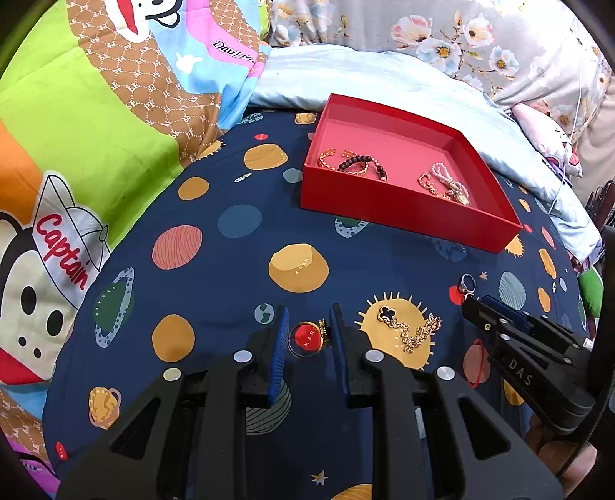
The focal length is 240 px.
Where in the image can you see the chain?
(415, 331)

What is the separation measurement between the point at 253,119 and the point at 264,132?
6.6cm

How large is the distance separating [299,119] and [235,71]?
16.5 centimetres

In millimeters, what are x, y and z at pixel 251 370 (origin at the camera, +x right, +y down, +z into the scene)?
(-19, 41, 71)

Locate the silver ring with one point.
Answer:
(467, 285)

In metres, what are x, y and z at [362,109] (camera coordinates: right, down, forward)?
(0.090, -0.230, 0.333)

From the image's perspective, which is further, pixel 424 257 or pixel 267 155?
pixel 267 155

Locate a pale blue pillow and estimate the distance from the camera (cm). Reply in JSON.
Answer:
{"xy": [384, 85], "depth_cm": 46.8}

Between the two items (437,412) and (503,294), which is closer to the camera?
(437,412)

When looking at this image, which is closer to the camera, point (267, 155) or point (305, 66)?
point (267, 155)

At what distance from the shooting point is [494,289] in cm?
18.6

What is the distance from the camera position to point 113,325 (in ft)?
0.438

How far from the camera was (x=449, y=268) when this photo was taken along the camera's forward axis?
194 millimetres

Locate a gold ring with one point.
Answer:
(306, 341)

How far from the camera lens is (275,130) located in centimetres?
32.3

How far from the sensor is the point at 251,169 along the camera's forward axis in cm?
25.5

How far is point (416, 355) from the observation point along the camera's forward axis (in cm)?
14.9

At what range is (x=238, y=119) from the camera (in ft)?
1.116

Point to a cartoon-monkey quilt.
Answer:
(96, 135)

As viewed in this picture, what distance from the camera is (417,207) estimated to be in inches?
7.52

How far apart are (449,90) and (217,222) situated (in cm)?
99.7

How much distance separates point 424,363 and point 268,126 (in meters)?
0.365
